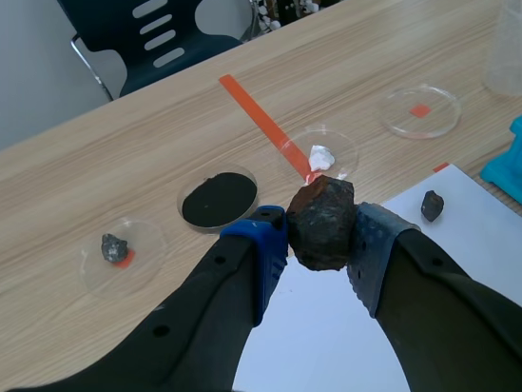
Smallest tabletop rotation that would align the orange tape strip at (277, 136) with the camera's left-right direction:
63°
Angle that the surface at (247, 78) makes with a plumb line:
90°
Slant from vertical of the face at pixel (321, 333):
90°
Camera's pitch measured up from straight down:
41°
